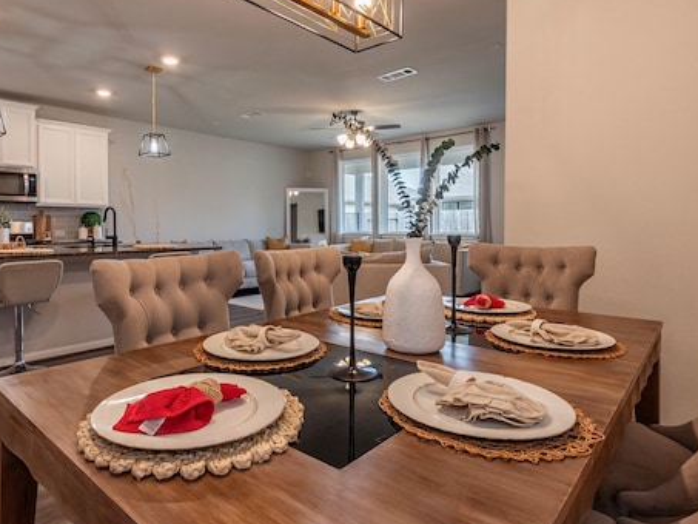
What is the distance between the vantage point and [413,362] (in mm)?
1184

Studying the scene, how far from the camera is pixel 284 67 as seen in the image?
424 centimetres

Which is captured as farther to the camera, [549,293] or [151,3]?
[151,3]

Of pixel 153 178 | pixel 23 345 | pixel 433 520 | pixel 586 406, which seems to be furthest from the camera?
pixel 153 178

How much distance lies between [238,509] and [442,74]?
191 inches

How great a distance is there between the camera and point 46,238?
5080 millimetres

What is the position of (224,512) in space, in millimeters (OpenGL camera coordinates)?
(-160, -313, -567)

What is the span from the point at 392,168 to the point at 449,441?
1.13m

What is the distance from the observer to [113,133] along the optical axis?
19.6 ft

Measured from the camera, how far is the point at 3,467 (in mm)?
945

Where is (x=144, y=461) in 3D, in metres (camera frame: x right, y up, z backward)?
(-0.30, -0.29, -0.64)

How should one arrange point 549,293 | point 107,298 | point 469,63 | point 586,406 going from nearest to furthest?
point 586,406, point 107,298, point 549,293, point 469,63

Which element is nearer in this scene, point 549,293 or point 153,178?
point 549,293

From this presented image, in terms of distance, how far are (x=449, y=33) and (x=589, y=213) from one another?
2.02 meters

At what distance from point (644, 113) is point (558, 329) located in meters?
1.55

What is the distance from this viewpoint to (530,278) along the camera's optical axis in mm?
2199

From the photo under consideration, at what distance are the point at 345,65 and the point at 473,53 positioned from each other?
117 centimetres

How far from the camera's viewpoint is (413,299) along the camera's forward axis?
48.2 inches

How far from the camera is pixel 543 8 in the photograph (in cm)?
260

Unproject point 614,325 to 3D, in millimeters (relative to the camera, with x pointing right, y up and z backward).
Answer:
(900, -213, -1687)

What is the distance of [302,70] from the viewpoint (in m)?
4.36

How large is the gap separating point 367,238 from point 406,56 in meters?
4.72

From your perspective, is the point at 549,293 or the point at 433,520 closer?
the point at 433,520
